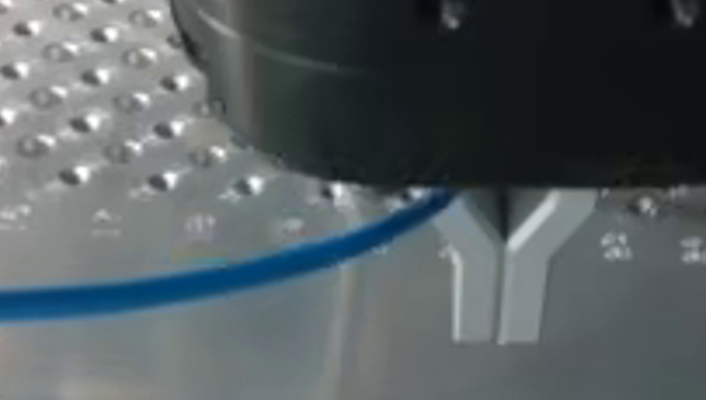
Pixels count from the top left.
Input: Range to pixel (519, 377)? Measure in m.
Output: 0.219 m
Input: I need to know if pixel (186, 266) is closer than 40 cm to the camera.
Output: yes
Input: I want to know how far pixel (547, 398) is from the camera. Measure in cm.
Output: 21.5 cm
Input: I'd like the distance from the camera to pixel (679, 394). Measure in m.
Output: 0.219 m
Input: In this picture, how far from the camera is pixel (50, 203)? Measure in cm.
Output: 24.5 cm
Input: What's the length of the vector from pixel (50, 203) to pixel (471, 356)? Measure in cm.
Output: 10.2 cm
